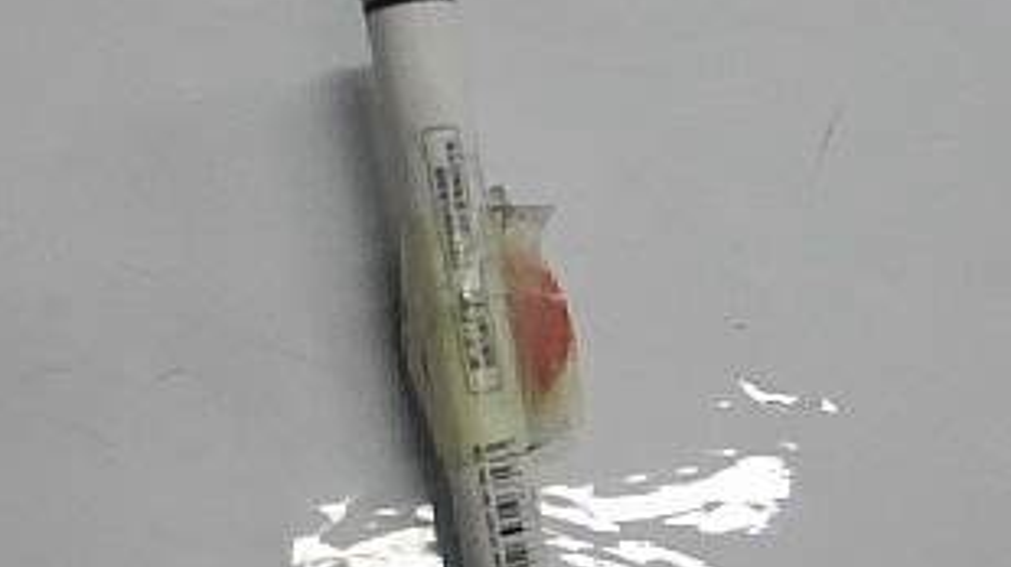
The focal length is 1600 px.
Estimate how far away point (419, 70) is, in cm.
25.7
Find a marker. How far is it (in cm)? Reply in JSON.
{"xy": [458, 288], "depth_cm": 26.3}
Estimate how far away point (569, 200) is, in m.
0.291
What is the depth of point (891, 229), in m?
0.301
